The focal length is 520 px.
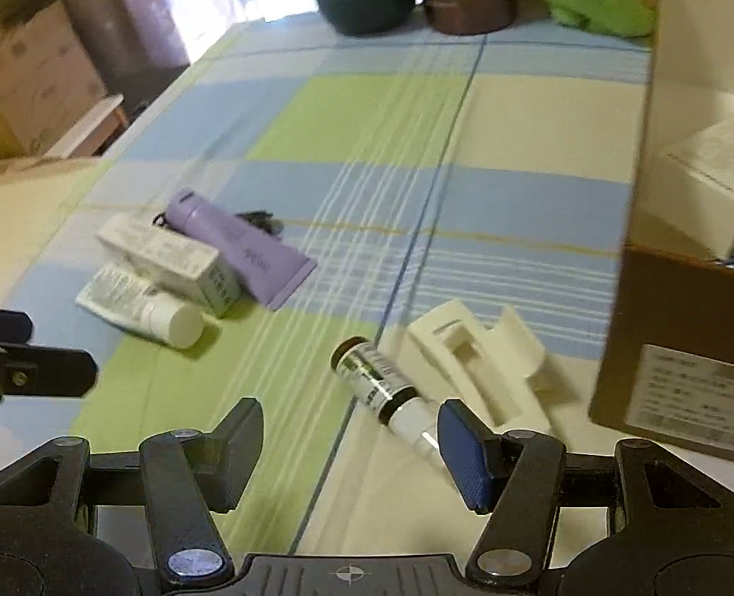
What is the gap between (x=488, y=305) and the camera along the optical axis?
29.6 cm

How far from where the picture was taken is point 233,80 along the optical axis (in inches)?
22.54

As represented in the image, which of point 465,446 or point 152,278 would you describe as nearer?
point 465,446

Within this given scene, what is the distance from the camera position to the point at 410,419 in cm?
23.8

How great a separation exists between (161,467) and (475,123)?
39.3 cm

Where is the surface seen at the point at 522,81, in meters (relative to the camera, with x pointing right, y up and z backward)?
(0.144, 0.197, -0.440)

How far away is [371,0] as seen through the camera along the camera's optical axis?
53.3cm

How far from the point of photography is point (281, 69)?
56.2cm

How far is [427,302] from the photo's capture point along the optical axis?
0.307 meters

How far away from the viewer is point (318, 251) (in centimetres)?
35.7

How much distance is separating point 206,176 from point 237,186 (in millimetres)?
44

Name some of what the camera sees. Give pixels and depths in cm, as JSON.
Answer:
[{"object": "brown box", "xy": [732, 396], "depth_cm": 16.5}, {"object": "white plastic insert", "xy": [481, 365], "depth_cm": 24.3}, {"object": "white carton", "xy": [725, 181], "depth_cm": 22.0}, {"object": "small dark-capped bottle", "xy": [386, 389], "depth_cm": 24.6}]

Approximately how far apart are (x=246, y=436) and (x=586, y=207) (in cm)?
28.4

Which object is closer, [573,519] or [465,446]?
[465,446]

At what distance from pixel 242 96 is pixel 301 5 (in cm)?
121.7

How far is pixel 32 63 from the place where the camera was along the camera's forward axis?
1303 millimetres

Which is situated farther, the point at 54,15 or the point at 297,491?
the point at 54,15

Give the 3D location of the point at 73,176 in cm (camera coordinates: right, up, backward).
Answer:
(-71.5, 29.4, -112.5)
